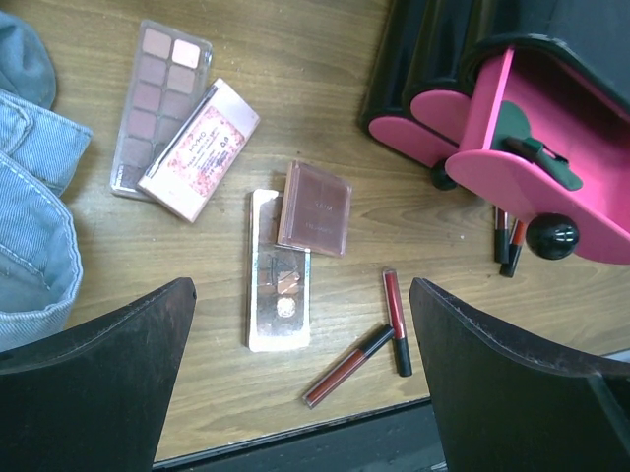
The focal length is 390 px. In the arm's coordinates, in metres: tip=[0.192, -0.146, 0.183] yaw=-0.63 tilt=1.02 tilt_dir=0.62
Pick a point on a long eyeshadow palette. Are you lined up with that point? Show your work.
Long eyeshadow palette: pixel (171, 63)
Spot straight below the gripper: (211, 279)
Gap right in the image ≈ -0.034 m
Gap up in the image ≈ 0.163 m
Image right, in the arm's axes = (cos(yaw), sin(yaw)) = (cos(-0.63), sin(-0.63)) = (0.808, -0.589)
Image up, in the arm's axes = (-sin(yaw), cos(yaw)) = (0.589, 0.808)
Move = gap right · image right + gap up · image up = -0.034 · (0.808, -0.589) + 0.163 · (0.589, 0.808) = (0.069, 0.152) m
Goal = tip + move = (0.192, -0.146) + (0.069, 0.152) = (0.261, 0.006) m
Length of the move = √(0.069² + 0.152²) = 0.167 m
Lined up (within 0.02 m)? 0.167 ≥ 0.02, so no
